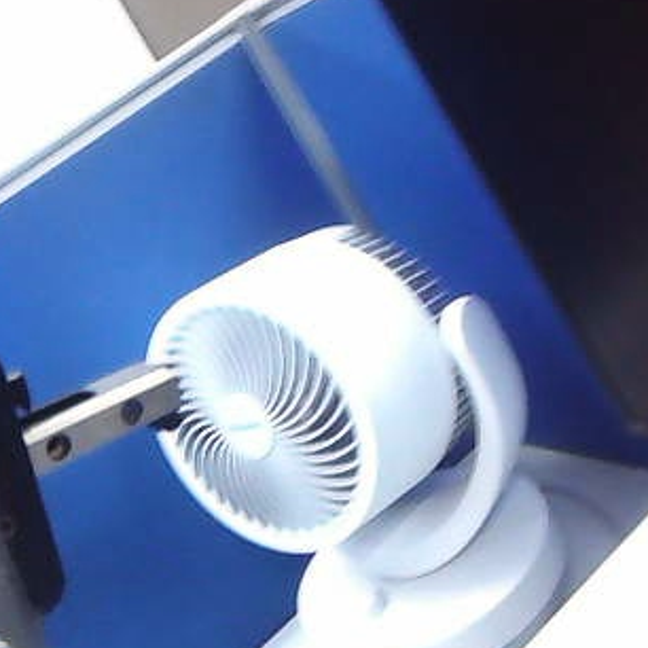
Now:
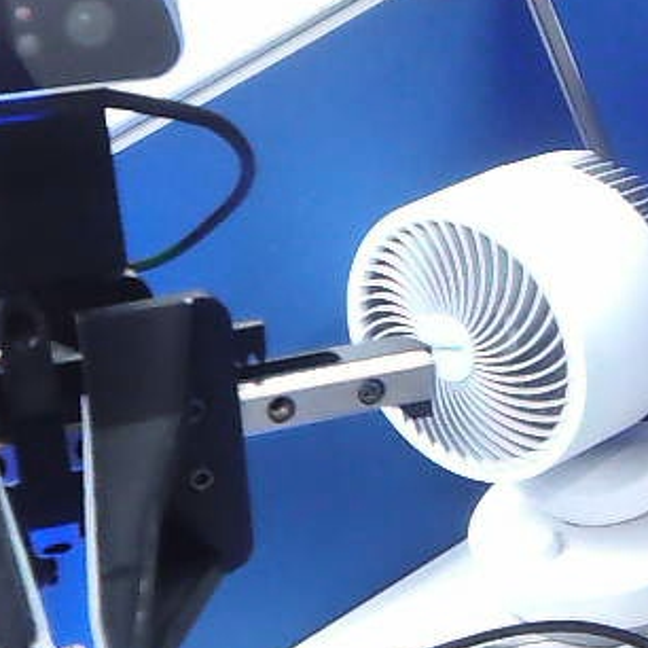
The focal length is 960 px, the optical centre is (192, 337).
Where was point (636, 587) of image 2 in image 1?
[456, 631]
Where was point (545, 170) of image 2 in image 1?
[313, 247]
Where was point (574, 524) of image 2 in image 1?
[392, 579]
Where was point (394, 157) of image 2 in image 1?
[177, 249]
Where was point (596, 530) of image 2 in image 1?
[412, 581]
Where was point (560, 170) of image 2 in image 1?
[326, 246]
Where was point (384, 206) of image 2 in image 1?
[170, 297]
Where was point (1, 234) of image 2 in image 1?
moved
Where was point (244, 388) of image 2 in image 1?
moved
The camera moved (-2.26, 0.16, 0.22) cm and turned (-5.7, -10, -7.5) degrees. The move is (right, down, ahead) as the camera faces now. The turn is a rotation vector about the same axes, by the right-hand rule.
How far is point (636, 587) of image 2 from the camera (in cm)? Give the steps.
Match in image 1: (456, 631)
Lens distortion: small
Without the rotation = (456, 631) rotated by (5.7, 10, 7.5) degrees = (599, 588)
Shift in x = 599 - 636 = -37 px
Pixels from centre = 599 - 192 = 407 px
Depth = (focal length * move right - pixels from centre * move ahead) / shift = (960 * (-2.26) - 407 * 0.22) / (-37) = (-2169.6 - 89.54) / (-37) = -2259.14 / (-37) = 61.1 cm
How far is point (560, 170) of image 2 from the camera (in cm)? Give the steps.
Match in image 1: (326, 246)
Lens distortion: small
Without the rotation = (326, 246) rotated by (5.7, 10, 7.5) degrees = (524, 173)
Shift in x = 524 - 560 = -36 px
Pixels from centre = 524 - 192 = 332 px
Depth = (focal length * move right - pixels from centre * move ahead) / shift = (960 * (-2.26) - 332 * 0.22) / (-36) = (-2169.6 - 73.04) / (-36) = -2242.64 / (-36) = 62.3 cm
